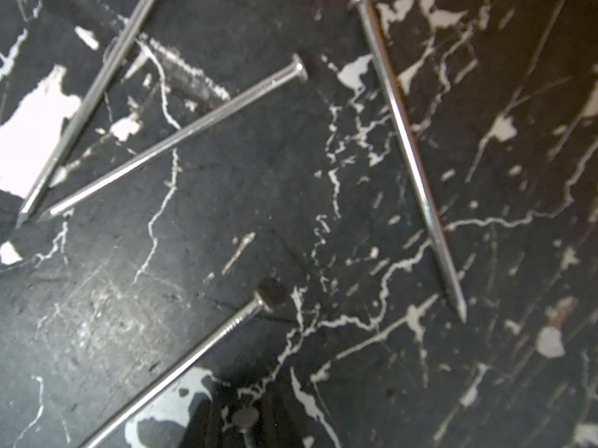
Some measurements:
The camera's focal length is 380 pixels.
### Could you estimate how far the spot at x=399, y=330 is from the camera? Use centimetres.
10.2

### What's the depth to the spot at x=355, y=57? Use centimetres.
9.3

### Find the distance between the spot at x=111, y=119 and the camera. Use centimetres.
9.0

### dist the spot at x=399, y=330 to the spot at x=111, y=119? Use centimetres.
8.7

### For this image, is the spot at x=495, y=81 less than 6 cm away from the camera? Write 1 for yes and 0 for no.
0

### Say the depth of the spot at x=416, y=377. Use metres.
0.104

